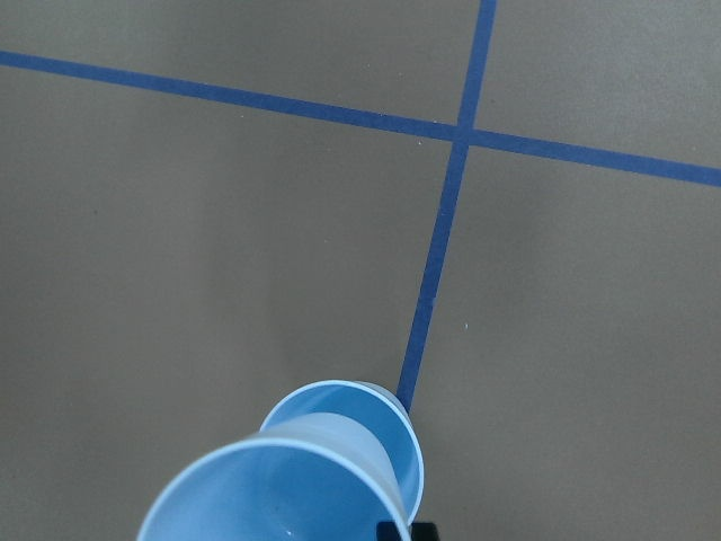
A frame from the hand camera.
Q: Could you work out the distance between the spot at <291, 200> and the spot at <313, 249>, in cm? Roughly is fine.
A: 4 cm
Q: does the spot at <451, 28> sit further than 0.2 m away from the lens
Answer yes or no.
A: yes
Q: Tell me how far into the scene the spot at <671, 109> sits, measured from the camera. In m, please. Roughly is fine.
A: 0.30 m
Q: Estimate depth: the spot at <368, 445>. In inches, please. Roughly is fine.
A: 8 in
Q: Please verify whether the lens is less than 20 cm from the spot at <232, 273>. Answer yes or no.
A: no
